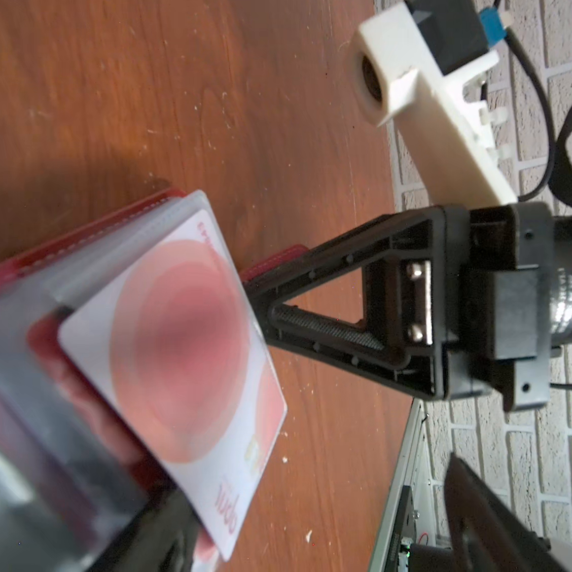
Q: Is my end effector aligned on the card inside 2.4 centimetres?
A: no
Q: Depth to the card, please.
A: about 9.0 centimetres
